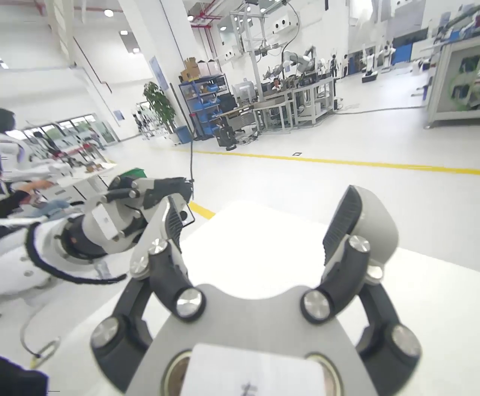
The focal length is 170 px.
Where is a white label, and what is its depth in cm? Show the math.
Pixel: (255, 369)
Edge pixels: (186, 369), (323, 369)
Apparent span = 323 − 186 = 137 px
Actual span ≈ 3.5 cm
Depth = focal length × actual span / apparent span = 170 × 3.5 / 137 = 4.3 cm
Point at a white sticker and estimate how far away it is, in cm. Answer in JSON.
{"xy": [104, 221], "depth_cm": 18.8}
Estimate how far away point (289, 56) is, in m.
3.13
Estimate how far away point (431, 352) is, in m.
0.24
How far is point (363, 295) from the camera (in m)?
0.07
